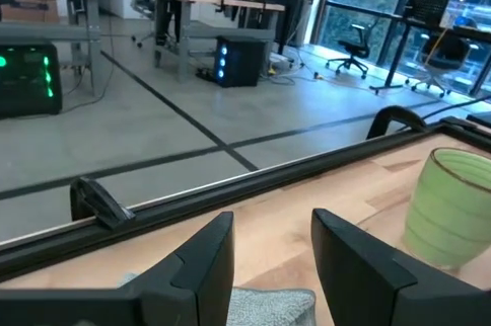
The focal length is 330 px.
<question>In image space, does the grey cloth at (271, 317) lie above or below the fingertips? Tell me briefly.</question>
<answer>The grey cloth at (271, 317) appears below the fingertips in the frame.</answer>
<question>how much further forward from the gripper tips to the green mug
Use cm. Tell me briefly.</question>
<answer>Roughly 15.8cm.</answer>
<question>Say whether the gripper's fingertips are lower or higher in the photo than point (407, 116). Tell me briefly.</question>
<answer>The gripper's fingertips are lower in the photo.</answer>
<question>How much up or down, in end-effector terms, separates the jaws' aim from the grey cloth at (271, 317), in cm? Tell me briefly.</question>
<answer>Should be 12.4cm down.</answer>
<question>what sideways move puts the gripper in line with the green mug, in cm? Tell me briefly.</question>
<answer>My estimate is 18.7cm to the right.</answer>
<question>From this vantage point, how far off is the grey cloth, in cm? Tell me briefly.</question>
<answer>Approximately 23.2cm.</answer>
